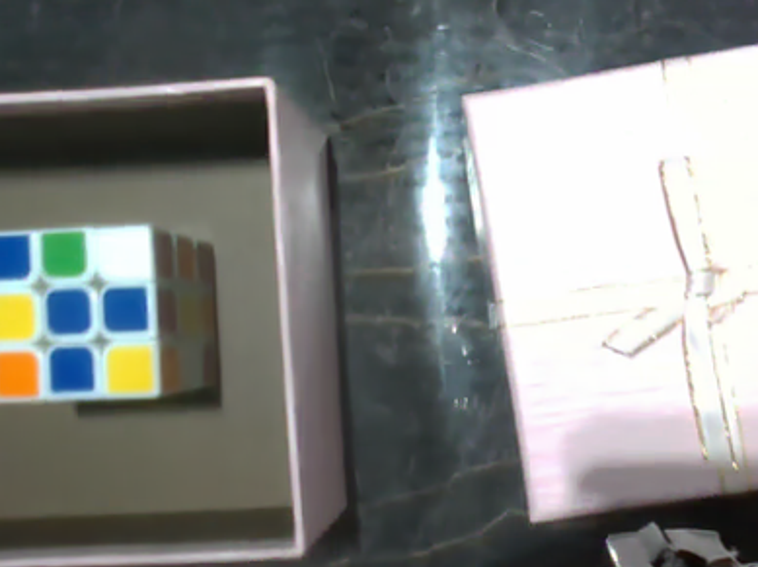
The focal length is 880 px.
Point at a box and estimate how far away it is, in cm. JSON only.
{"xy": [700, 193], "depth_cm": 30.3}
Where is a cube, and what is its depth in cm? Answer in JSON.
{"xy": [98, 291], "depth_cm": 28.5}
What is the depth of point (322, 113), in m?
0.340
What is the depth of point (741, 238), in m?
0.303
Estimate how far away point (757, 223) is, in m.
0.303
